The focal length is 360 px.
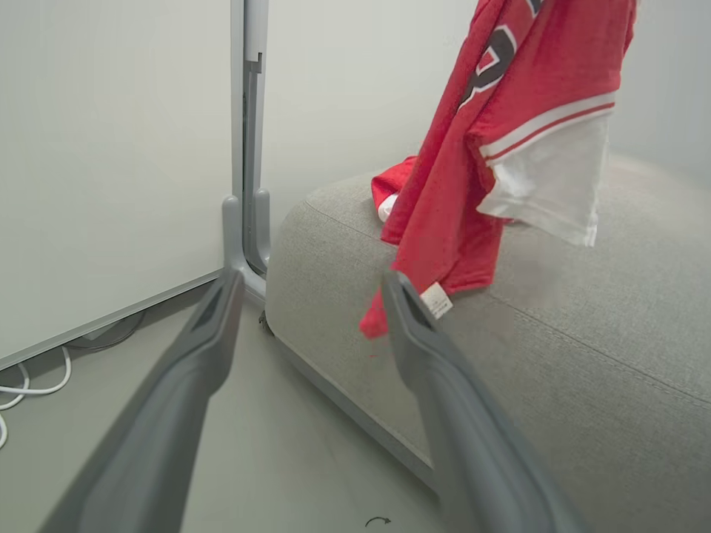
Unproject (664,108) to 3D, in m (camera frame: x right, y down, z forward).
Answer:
(0.860, -0.440, 1.024)

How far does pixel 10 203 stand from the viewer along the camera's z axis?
411mm

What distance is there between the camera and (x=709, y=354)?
0.962 feet

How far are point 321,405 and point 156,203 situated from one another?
435 mm

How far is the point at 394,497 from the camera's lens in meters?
0.493

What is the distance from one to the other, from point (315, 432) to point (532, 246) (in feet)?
1.333

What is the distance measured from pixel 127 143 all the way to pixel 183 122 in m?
0.095

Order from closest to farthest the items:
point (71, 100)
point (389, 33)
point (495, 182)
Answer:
point (495, 182) → point (71, 100) → point (389, 33)

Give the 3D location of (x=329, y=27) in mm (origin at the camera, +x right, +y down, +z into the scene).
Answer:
(-51, -474, 692)

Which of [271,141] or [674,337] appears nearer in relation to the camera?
[674,337]

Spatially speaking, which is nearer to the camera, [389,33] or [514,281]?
[514,281]

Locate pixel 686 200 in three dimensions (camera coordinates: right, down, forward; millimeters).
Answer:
(553, -110, 623)

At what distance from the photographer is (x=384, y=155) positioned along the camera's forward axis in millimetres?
1054

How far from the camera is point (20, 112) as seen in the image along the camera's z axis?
1.252 ft

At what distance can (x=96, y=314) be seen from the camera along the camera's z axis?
0.569 m

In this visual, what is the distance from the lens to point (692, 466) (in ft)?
0.872

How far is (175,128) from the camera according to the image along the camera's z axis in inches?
21.43

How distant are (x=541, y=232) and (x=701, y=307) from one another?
149 millimetres

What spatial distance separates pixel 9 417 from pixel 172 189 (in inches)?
16.74

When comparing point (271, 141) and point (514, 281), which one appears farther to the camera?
point (271, 141)

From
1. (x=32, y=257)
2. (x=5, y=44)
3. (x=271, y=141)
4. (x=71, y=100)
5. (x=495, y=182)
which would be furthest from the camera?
(x=271, y=141)

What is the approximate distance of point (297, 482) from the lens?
49.0cm

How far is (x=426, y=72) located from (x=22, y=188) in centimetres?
98.6
